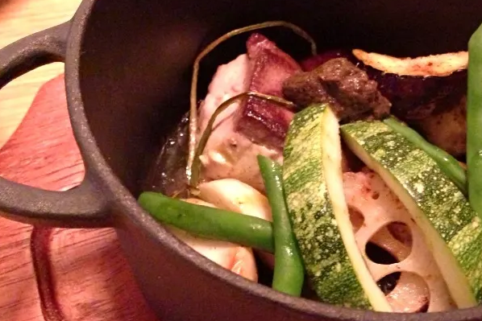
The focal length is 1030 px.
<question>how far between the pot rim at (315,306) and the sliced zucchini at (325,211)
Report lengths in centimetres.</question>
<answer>About 4.9 cm, straight-line.</answer>
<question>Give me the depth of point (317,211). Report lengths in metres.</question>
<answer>It's about 0.268 m away.</answer>
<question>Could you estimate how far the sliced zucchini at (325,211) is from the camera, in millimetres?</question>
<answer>Its depth is about 267 mm.</answer>
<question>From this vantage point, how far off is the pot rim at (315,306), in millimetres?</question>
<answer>221 mm or so.</answer>
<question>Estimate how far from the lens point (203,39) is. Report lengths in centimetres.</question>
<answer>Maybe 34.3 cm.</answer>
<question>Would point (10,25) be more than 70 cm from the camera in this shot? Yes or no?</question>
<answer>No</answer>
